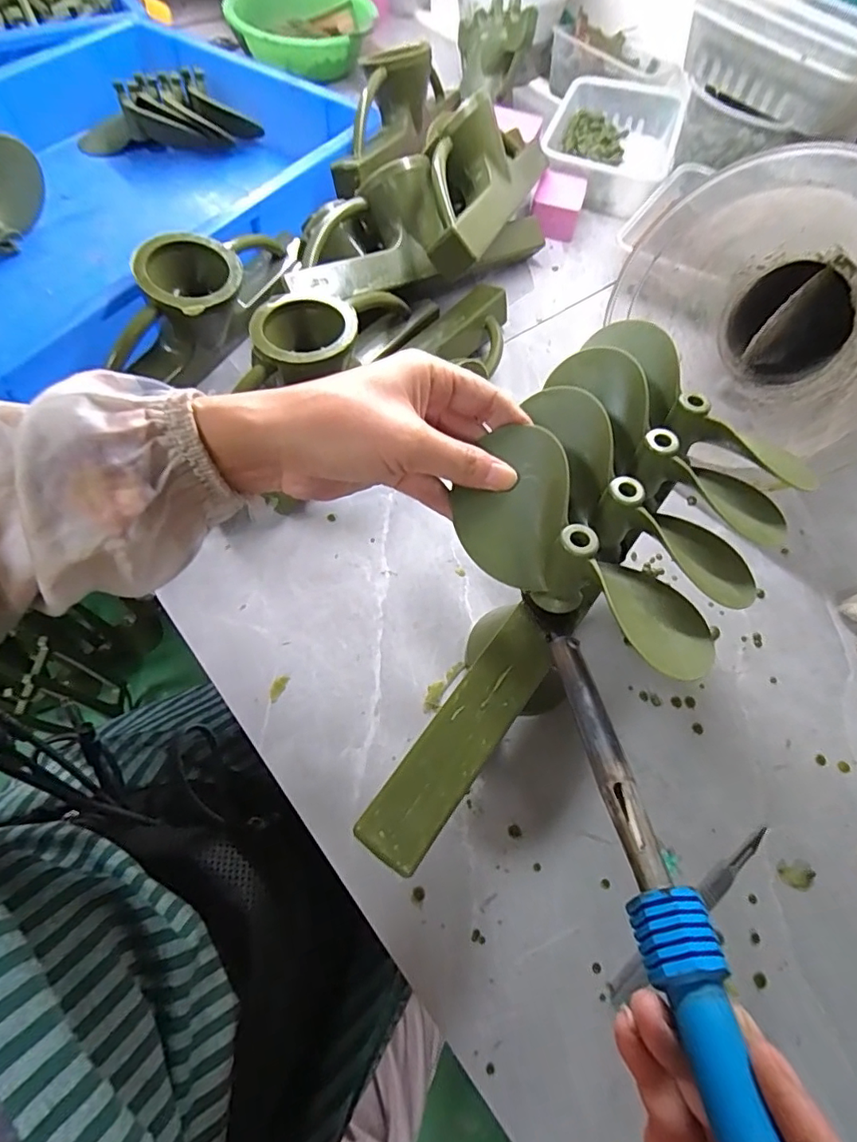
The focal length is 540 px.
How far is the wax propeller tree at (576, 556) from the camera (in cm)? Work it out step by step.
Opposite edges: (745, 436), (355, 836)
Real size ≈ 29.1 cm
Size in the image = √((745 - 355)² + (836 - 436)²) = 559 px
Depth = focal length × real size / size in the image = 540 × 29.1 / 559 = 28.1 cm
